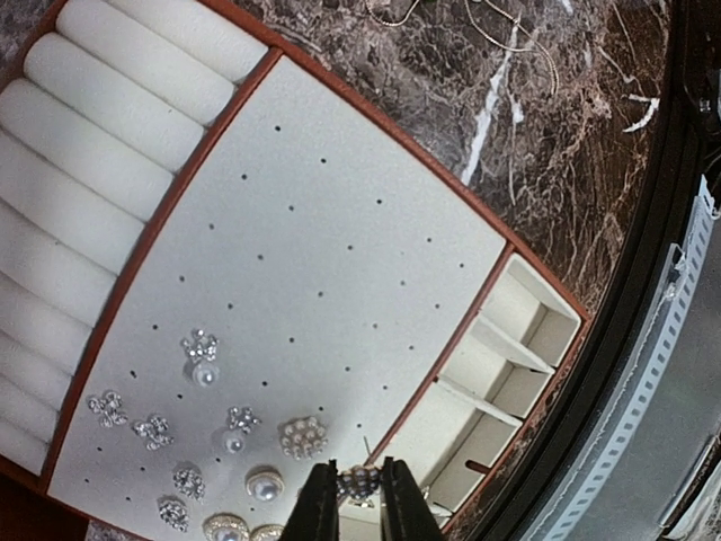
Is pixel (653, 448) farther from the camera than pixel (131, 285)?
Yes
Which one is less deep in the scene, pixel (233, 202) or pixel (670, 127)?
pixel (233, 202)
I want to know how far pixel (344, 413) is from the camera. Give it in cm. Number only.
10.9
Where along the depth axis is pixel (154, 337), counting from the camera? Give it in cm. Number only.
8.8
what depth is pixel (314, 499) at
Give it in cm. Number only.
7.0
